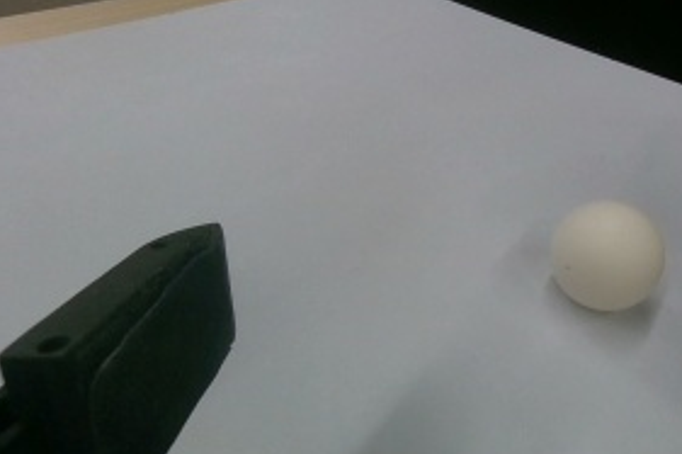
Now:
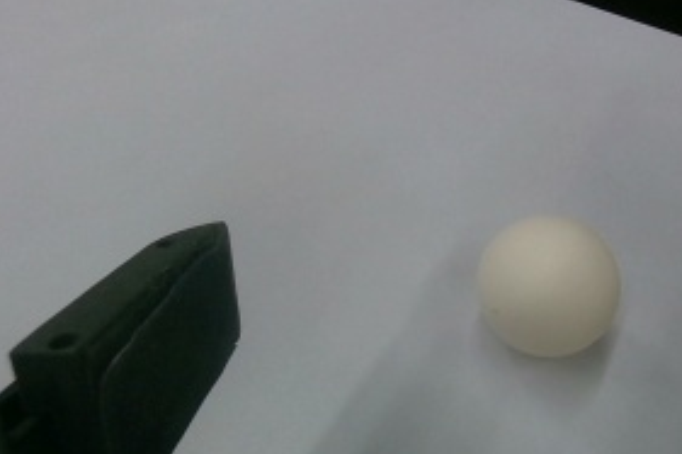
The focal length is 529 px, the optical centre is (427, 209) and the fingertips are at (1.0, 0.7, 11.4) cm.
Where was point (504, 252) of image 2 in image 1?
[576, 223]
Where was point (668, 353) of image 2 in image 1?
out of view
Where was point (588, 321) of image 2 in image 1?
[641, 277]
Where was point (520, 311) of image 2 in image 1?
[588, 267]
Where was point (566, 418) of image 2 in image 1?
[620, 359]
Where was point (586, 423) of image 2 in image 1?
[635, 363]
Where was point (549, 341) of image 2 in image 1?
[608, 294]
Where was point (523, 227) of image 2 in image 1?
[589, 207]
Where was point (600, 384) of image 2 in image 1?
[647, 337]
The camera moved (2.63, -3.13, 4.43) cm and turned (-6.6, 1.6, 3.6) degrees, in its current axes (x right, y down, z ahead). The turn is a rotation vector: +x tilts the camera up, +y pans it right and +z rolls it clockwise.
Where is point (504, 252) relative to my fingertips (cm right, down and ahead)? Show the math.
In image 1: (576, 223)
Lens distortion: small
Without the rotation = (576, 223) rotated by (6.6, -1.6, -3.6) degrees = (559, 153)
Disparity in y = 153 - 252 = -99 px
Pixels from centre = 153 - 209 = -56 px
Depth = (focal length × move down - pixels from centre × move ahead) / disparity = (529 × (-3.13) - (-56) × 4.43) / (-99) = (-1655.77 - (-248.08)) / (-99) = -1407.69 / (-99) = 14.2 cm
Right of the camera = (x - centre x) × depth / focal length = (504 - 427) × 14.2 / 529 = 2.1 cm
Down from the camera = (y - centre y) × depth / focal length = (252 - 209) × 14.2 / 529 = 1.2 cm
Offset = (right, down, depth) - fingertips = (2.1, 1.2, 14.2) - (1.0, 0.7, 11.4) = (1.1, 0.5, 2.8) cm
Between the fingers? no
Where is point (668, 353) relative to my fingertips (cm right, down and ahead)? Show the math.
In image 1: out of view, so can't triangulate
Depth by eye ≈ 16.4 cm
Right of the camera = (x - centre x) × depth / focal length = (668 - 427) × 16.4 / 529 = 7.5 cm
Down from the camera = (y - centre y) × depth / focal length = (353 - 209) × 16.4 / 529 = 4.5 cm
Offset = (right, down, depth) - fingertips = (7.5, 4.5, 16.4) - (1.0, 0.7, 11.4) = (6.5, 3.8, 5.0) cm
Between the fingers? no
